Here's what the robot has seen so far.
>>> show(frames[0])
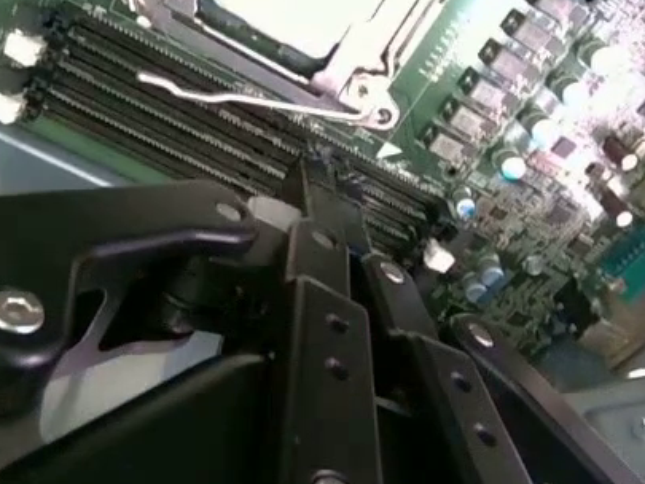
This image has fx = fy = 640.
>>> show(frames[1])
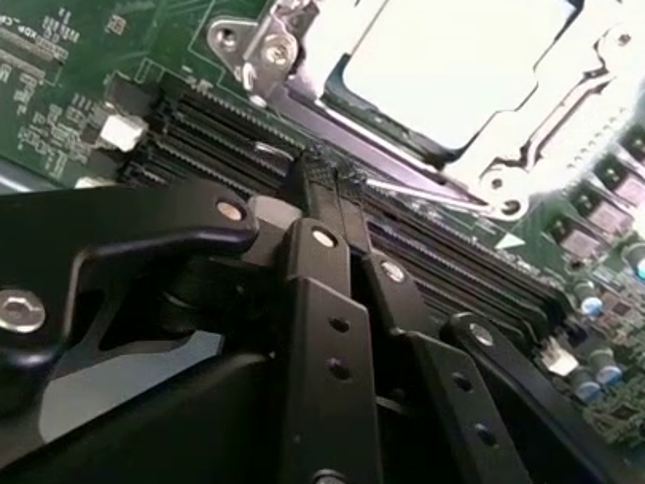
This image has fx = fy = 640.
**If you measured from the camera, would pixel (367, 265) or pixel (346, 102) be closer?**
Pixel (367, 265)

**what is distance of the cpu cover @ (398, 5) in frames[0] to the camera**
18.3 cm

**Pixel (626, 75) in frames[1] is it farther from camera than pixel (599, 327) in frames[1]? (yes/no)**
No

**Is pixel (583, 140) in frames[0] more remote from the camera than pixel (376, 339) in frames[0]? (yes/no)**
Yes

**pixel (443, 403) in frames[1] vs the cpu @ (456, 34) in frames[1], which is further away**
The cpu @ (456, 34) in frames[1]

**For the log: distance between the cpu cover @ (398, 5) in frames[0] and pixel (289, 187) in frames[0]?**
6.8 cm

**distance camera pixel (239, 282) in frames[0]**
10.9 cm

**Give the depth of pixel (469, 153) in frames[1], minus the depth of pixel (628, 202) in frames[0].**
-5.7 cm

